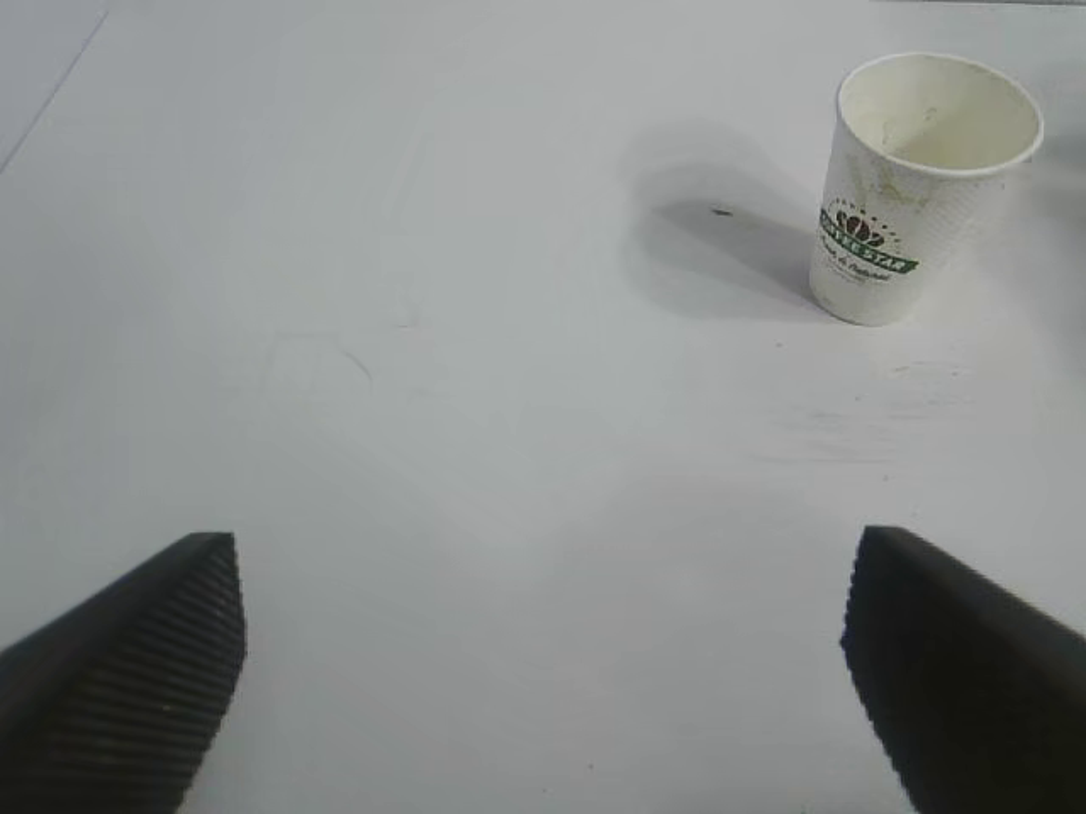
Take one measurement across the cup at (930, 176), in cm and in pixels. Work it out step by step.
Actual size ≈ 12.3 cm
Edge pixels: (910, 308), (949, 56)
Apparent size = √((949 - 910)² + (308 - 56)²) = 255 px
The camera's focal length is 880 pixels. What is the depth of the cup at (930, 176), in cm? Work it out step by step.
Depth = focal length · actual size / apparent size = 880 · 12.3 / 255 = 42.4 cm
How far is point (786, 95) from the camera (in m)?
0.575
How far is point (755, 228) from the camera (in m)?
0.508
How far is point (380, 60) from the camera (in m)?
0.599
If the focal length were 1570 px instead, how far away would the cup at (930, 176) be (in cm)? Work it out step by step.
Depth = focal length · actual size / apparent size = 1570 · 12.3 / 255 = 75.7 cm
